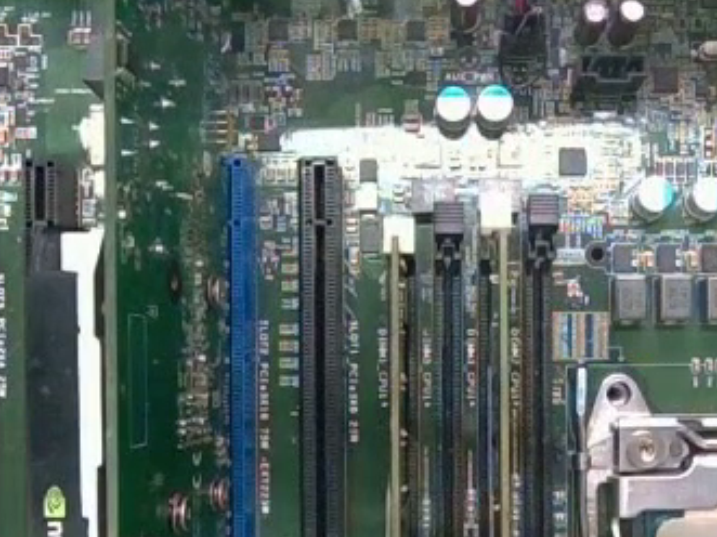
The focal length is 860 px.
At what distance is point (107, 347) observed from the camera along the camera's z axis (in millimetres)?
134

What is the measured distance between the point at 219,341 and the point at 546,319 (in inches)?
2.83

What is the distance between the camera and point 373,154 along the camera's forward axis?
0.670ft

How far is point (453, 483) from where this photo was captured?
19.1cm

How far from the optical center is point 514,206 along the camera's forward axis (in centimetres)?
19.4

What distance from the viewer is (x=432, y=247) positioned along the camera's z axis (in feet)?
0.65

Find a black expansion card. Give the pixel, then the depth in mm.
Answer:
(68, 533), 131 mm

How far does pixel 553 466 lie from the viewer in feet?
0.62

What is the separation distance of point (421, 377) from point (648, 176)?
71 mm

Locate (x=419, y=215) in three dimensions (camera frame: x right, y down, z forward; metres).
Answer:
(0.014, -0.012, 0.197)

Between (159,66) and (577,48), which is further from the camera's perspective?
(577,48)

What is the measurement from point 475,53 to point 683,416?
9.7cm

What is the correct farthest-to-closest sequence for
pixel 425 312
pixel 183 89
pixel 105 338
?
pixel 425 312 > pixel 183 89 > pixel 105 338

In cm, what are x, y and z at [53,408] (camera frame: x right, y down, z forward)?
(-4.5, 2.1, 13.4)

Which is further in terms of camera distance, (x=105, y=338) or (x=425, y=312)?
(x=425, y=312)

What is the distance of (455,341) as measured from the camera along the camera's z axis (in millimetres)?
195

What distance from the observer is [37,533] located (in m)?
0.13

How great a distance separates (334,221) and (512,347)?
0.05 metres
